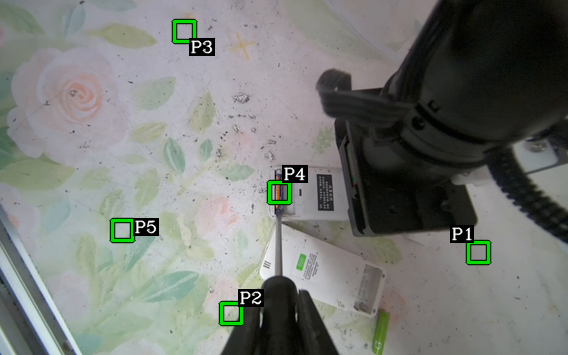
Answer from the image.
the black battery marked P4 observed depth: 21 centimeters
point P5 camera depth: 20 centimeters
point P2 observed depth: 21 centimeters
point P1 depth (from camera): 26 centimeters
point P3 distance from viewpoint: 22 centimeters
